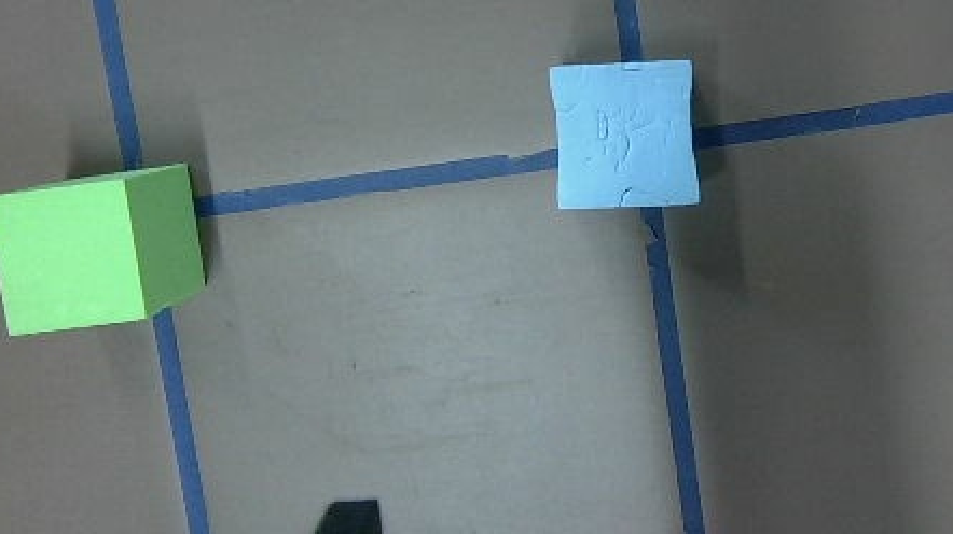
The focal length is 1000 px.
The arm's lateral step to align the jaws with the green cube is 23 cm to the left.
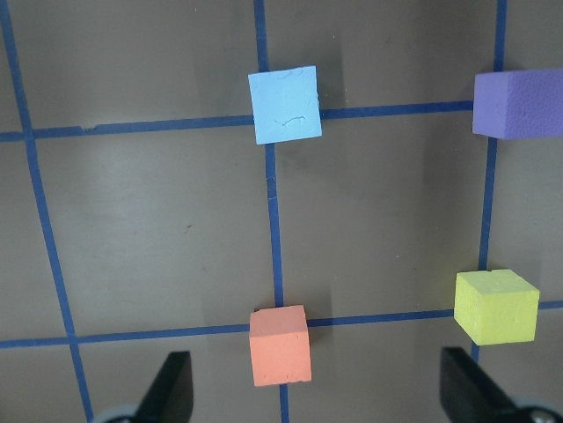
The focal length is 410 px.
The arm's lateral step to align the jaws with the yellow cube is 21 cm to the right.
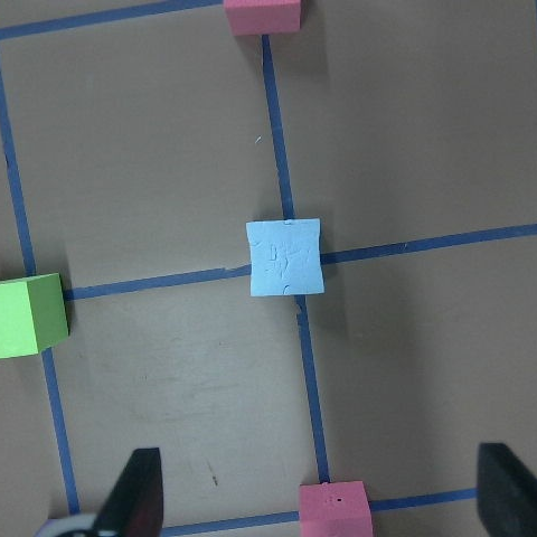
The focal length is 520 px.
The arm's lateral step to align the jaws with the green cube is 23 cm to the left.
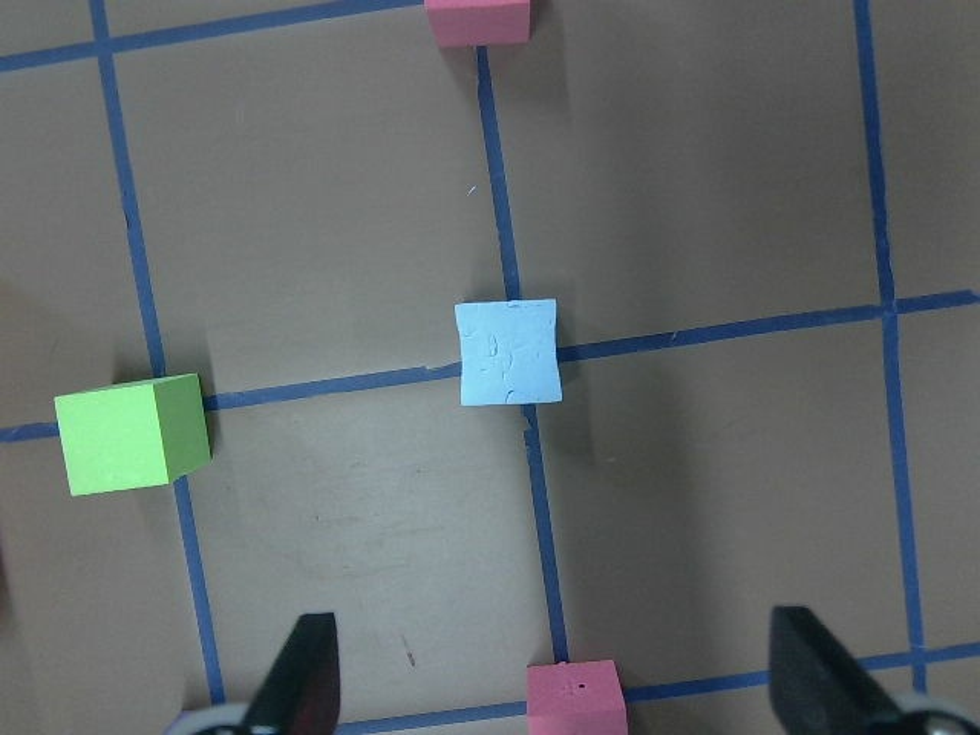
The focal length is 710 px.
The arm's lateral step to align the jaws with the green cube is 23 cm to the left.
